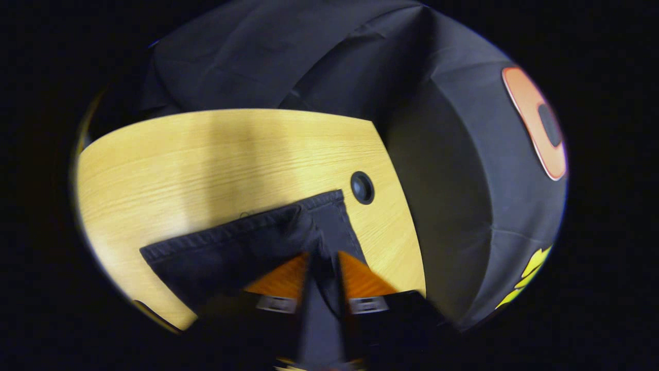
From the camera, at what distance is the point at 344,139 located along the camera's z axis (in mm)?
318

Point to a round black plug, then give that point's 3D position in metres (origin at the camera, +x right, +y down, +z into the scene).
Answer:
(362, 187), at (0.061, 0.001, 0.306)

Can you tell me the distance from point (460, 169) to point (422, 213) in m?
0.15

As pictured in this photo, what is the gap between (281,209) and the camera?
0.592ft

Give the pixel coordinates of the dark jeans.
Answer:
[242,242]

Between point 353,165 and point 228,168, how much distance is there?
0.717 ft

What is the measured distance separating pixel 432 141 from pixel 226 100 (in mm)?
599

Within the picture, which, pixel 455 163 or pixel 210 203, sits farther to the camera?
pixel 455 163

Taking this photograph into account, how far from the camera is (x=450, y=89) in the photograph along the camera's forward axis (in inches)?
7.14

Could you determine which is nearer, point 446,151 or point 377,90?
point 446,151

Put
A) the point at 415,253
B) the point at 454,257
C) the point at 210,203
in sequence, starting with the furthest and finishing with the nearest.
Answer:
the point at 415,253
the point at 454,257
the point at 210,203

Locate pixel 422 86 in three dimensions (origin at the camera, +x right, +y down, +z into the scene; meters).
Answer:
(0.176, -0.216, 0.220)

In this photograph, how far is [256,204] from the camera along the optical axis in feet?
0.56

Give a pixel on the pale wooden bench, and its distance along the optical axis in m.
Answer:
(206,154), 0.145 m

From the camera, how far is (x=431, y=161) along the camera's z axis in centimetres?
27.8

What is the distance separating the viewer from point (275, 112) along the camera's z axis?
0.23m

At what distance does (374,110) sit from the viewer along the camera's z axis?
0.34 metres

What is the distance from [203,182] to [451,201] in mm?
407

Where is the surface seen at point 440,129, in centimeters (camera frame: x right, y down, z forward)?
(20.3, -12.1, 23.5)

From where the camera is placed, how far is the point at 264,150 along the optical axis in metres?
0.20
